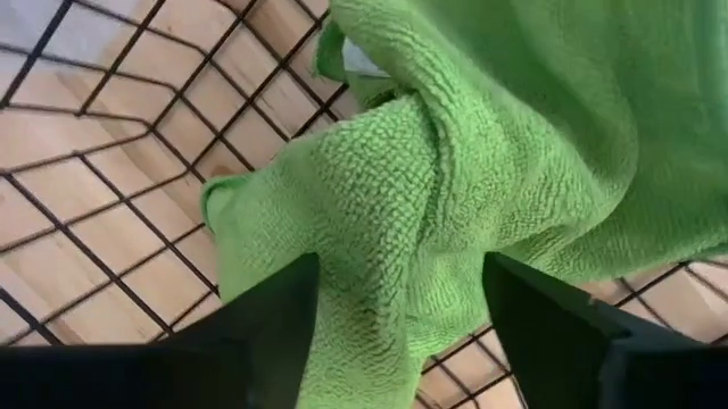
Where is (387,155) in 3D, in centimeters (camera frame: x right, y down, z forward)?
(0.4, -1.3, 9.5)

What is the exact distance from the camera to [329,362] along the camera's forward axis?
11.5 centimetres

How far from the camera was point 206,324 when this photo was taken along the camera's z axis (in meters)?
0.065

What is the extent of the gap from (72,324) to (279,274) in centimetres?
24.1

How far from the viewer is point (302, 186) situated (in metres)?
0.107

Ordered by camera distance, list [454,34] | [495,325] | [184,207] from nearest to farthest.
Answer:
[495,325], [454,34], [184,207]

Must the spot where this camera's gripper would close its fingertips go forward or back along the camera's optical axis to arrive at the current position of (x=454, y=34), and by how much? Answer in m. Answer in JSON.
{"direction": "forward", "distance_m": 0.030}

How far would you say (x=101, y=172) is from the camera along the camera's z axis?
20.4 cm

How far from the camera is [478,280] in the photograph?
0.415 feet

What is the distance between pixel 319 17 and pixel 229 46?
0.047m

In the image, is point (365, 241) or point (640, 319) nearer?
point (640, 319)

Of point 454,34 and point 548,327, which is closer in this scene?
point 548,327

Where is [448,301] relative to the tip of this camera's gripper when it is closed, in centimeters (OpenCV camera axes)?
(1.5, 1.3, 1.2)

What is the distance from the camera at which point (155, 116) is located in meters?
0.193

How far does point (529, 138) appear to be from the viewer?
10.6 cm

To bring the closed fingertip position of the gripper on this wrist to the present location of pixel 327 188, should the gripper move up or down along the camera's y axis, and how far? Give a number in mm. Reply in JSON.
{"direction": "up", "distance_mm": 23}

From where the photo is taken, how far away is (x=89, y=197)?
0.213m

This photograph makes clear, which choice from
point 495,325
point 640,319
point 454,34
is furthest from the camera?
point 454,34

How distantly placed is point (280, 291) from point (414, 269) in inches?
1.75

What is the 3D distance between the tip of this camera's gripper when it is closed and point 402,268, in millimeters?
8

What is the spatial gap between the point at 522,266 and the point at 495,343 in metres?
0.129

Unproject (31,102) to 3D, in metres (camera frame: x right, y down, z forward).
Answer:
(-0.188, -0.057, 0.202)

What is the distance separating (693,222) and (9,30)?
332 mm

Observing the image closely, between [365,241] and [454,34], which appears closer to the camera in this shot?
[365,241]

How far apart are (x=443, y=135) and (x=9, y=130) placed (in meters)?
0.253

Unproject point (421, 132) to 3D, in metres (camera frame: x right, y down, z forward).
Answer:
(0.013, -0.019, 0.097)

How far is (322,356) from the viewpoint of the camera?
0.115m
